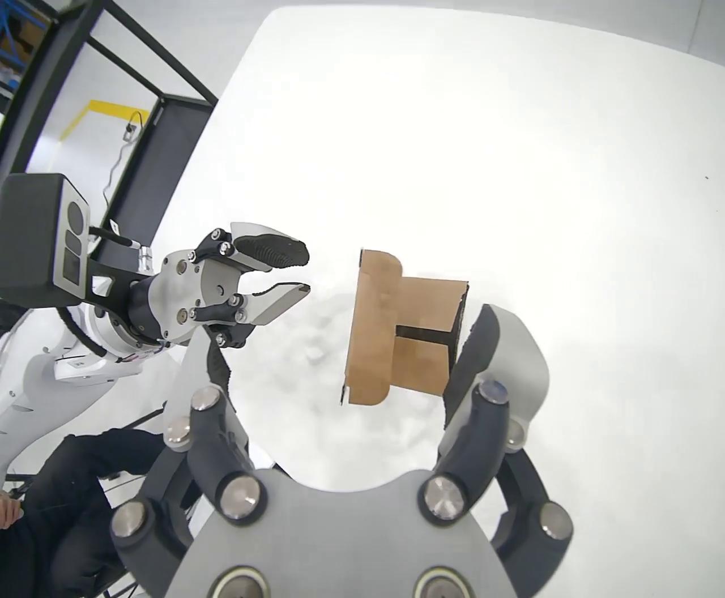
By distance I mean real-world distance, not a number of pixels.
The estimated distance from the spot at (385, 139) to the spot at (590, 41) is 9.7 inches.
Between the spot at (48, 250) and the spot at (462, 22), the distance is 18.7 inches.
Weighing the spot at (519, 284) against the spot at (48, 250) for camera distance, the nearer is the spot at (48, 250).
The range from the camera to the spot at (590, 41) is 9.9 inches.
